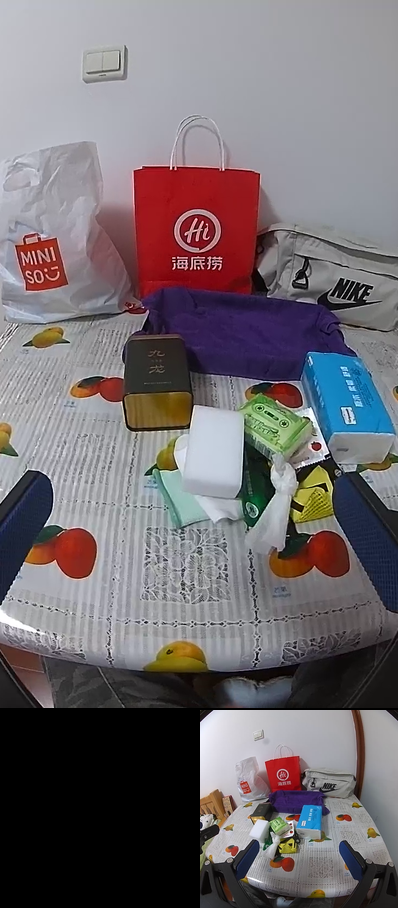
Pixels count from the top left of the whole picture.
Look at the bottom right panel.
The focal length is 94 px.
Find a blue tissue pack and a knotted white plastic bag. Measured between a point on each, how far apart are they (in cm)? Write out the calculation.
Blue tissue pack: pixel (310, 821), depth: about 34.7 cm
Knotted white plastic bag: pixel (273, 845), depth: about 29.5 cm
Offset across the image: about 15.2 cm
Depth offset = 34.7 - 29.5 = 5.2 cm
Total distance = sqrt(offset across the image^2 + depth offset^2) = sqrt(15.2^2 + 5.2^2) = 16.1 cm
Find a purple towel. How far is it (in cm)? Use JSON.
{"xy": [296, 801], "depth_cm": 58.8}
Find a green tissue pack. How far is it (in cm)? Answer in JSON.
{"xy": [279, 826], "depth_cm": 32.6}
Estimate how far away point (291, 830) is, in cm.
34.1
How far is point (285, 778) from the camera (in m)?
0.62
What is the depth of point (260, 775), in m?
0.72
